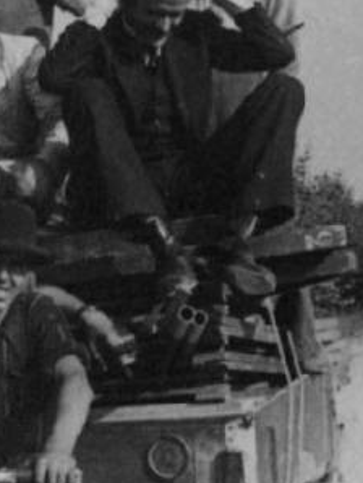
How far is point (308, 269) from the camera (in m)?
4.625
